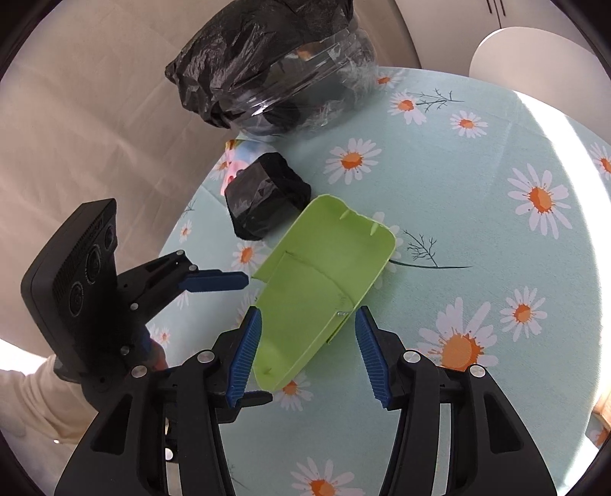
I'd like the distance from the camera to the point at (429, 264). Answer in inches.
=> It's about 5.8 in away.
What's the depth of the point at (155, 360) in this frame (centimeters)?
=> Maybe 13.1 cm.
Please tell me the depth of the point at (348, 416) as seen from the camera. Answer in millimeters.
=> About 138 mm from the camera.
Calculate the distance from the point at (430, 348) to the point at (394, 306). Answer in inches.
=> Around 1.5 in, point to point.
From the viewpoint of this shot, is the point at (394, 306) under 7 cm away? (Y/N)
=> N
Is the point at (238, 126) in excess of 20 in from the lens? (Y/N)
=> N
